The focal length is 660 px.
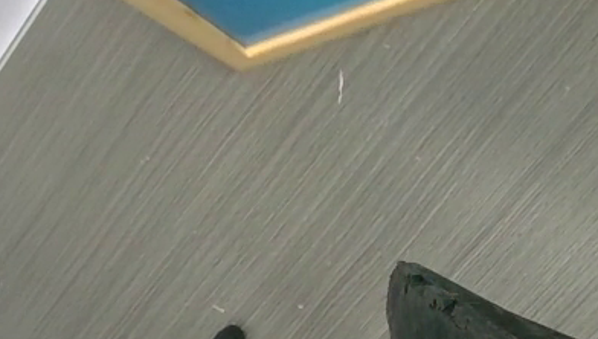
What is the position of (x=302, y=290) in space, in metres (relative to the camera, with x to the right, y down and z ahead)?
(0.001, 0.086, 0.468)

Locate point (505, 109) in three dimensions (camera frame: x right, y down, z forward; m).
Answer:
(0.127, -0.037, 0.438)

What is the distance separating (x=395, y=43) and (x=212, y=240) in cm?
19.8

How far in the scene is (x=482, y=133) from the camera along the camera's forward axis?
44.0 cm

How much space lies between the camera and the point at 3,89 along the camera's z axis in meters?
0.654

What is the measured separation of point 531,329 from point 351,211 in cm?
35.9

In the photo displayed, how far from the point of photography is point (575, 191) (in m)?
0.411

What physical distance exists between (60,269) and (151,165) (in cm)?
13.1

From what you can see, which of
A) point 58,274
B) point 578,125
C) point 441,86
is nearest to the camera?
point 578,125

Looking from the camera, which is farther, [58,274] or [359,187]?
[58,274]

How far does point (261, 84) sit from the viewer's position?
0.519 m

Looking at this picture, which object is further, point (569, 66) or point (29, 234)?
point (29, 234)

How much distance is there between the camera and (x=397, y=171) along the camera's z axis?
459 mm

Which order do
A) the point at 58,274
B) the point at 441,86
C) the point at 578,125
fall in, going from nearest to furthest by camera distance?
the point at 578,125 → the point at 441,86 → the point at 58,274

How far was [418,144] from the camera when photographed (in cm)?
45.7

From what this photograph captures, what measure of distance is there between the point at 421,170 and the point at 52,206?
34.0 centimetres

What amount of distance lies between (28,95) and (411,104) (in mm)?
388

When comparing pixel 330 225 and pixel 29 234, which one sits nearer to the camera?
pixel 330 225

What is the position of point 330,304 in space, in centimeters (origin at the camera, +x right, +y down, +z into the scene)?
(2.0, 9.3, 45.8)

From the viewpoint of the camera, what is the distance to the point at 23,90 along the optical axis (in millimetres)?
640

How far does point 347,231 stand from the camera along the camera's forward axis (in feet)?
1.522

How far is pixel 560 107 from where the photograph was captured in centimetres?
42.5

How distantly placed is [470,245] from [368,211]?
0.230 ft
